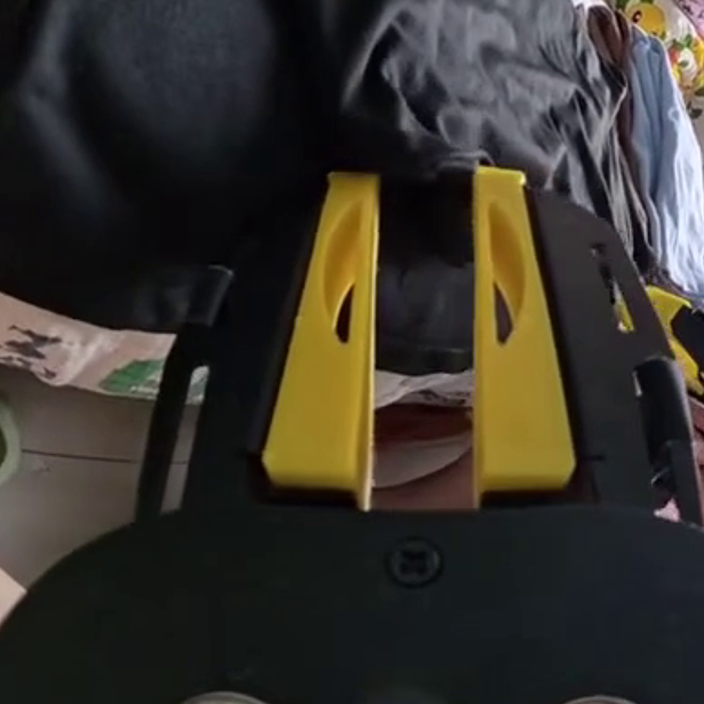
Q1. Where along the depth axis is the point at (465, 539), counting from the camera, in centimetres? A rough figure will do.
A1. Roughly 6 centimetres.

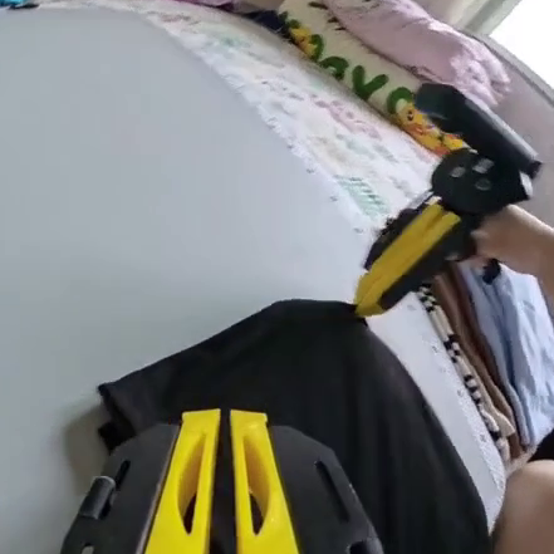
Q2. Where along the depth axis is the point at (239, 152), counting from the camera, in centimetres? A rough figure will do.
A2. Roughly 53 centimetres.

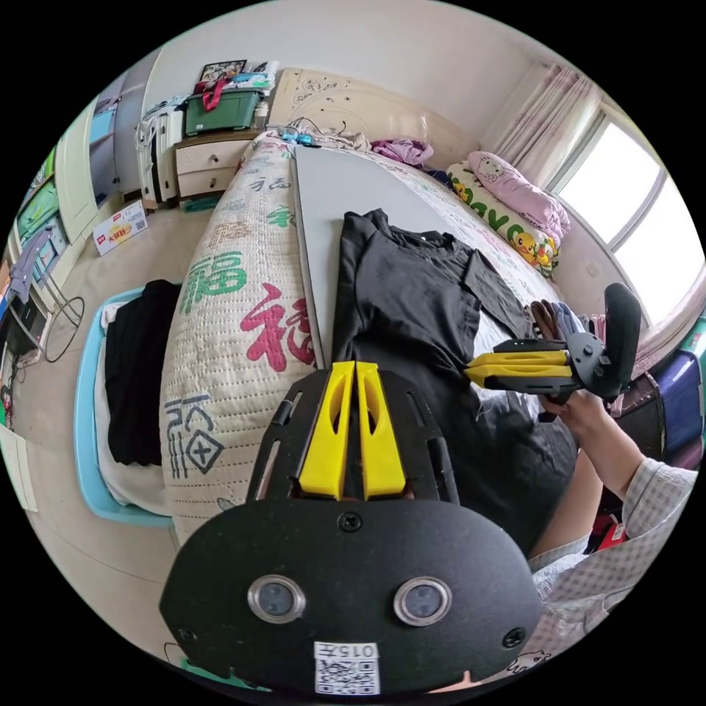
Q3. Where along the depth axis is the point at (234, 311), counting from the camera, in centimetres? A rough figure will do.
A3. Roughly 21 centimetres.

